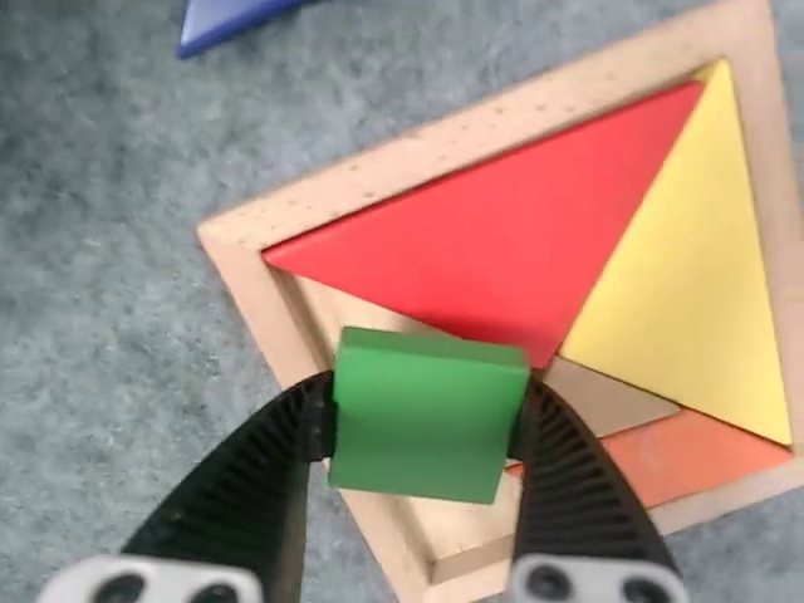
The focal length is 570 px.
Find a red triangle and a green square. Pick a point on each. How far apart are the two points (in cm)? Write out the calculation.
Red triangle: pixel (490, 240), depth ≈ 12.8 cm
Green square: pixel (427, 416), depth ≈ 11.6 cm
Difference in the image plane ≈ 4.0 cm
Depth difference = 12.8 - 11.6 = 1.2 cm
Straight-line distance = √(difference in the image plane² + depth difference²) = √(4.0² + 1.2²) = 4.2 cm
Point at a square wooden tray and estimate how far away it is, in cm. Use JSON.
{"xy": [240, 251], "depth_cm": 12.7}
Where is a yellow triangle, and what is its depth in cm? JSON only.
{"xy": [679, 278], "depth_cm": 13.3}
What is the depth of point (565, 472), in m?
0.09
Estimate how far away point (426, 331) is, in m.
0.14
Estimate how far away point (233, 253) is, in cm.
12.7
